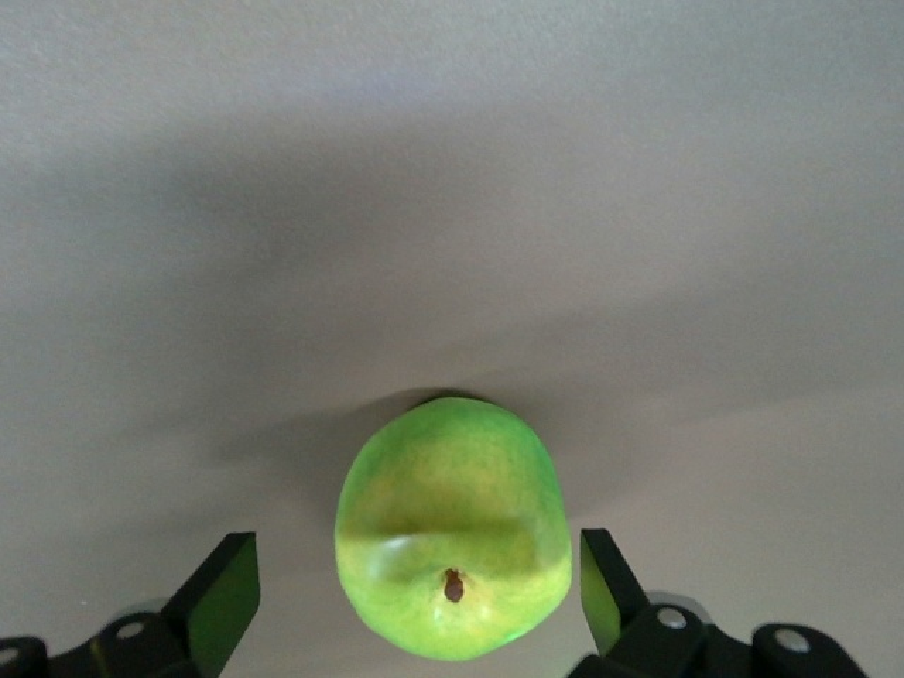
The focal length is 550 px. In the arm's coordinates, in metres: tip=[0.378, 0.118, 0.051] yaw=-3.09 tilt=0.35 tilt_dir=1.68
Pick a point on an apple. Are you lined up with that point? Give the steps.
Apple: at (452, 543)
Going straight down, the gripper lands at: (419, 540)
Error right in the picture ≈ 0.010 m
Error up in the picture ≈ 0.005 m
Picture right, in the arm's axes = (cos(yaw), sin(yaw)) = (cos(-3.09), sin(-3.09)) = (-0.999, -0.052)
Picture up, in the arm's axes = (-sin(yaw), cos(yaw)) = (0.052, -0.999)
Move = error right * picture right + error up * picture up = 0.010 * (-0.999, -0.052) + 0.005 * (0.052, -0.999) = (-0.010, -0.006) m
New position = tip + move = (0.378, 0.118) + (-0.010, -0.006) = (0.368, 0.112) m
Length of the move = sqrt((-0.010)^2 + (-0.006)^2) = 0.012 m
Lined up (within 0.02 m)? 0.012 < 0.02, so yes
